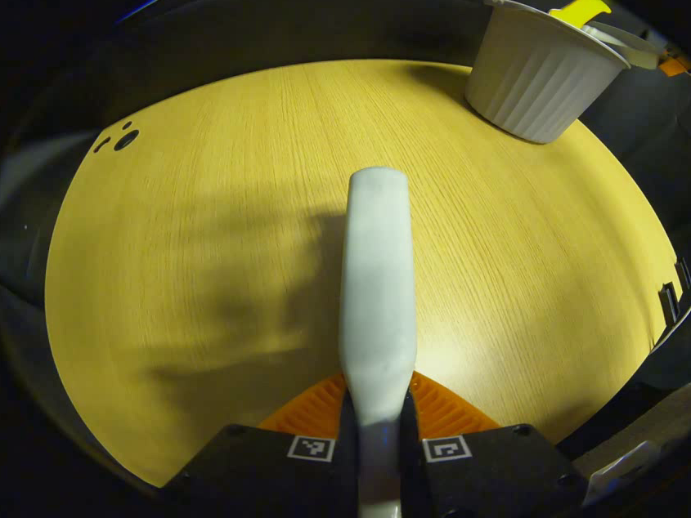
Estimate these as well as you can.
Seen from the camera, the yellow desktop @ <201, 225> lies at a depth of 184 millimeters.
Seen from the camera, the white broom @ <379, 282> lies at a depth of 107 millimeters.
Seen from the camera, the spot at <358, 301> lies at a depth of 106 millimeters.
